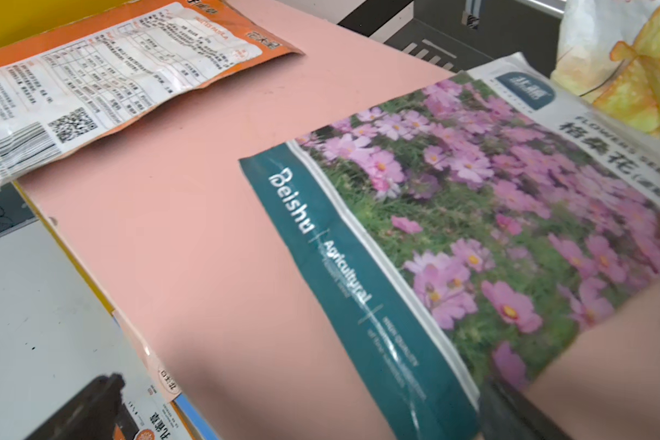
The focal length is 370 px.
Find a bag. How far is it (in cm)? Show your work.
Location: (475, 213)
Edges: (379, 104), (578, 332)
Size in the image = √((578 - 379)² + (332 - 104)²) = 303 px
True size ≈ 11.1 cm
Distance from the camera = focal length · true size / size in the image = 370 · 11.1 / 303 = 13.6 cm
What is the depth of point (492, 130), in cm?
16.5
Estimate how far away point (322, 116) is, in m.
0.185
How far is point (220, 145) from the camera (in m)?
0.170
